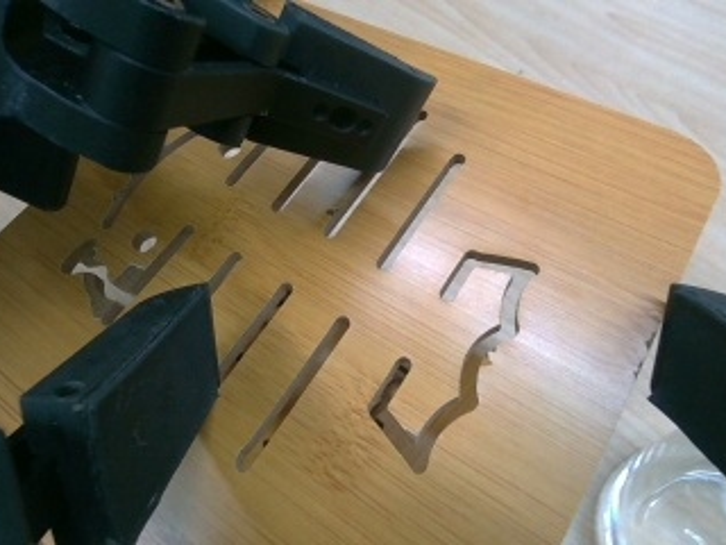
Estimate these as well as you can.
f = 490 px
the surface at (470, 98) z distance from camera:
11.0 centimeters
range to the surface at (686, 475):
15.6 centimeters
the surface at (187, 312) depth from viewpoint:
7.8 centimeters
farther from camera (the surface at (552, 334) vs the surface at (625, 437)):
the surface at (625, 437)
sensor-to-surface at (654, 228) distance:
9.0 centimeters
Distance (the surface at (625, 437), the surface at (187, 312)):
16.4 centimeters
